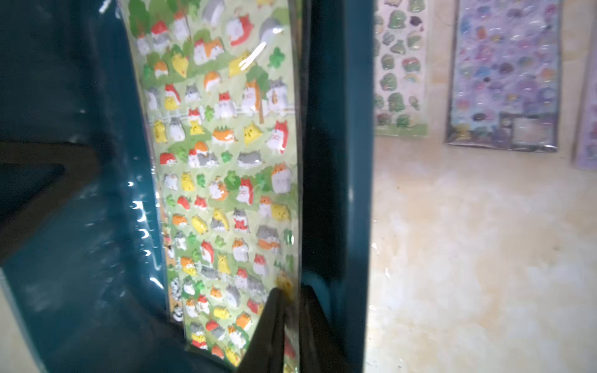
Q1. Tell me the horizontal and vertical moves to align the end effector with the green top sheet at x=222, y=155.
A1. 3.6 centimeters to the left, 5.2 centimeters up

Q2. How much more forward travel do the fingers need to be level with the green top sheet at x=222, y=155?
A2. 3.5 centimeters

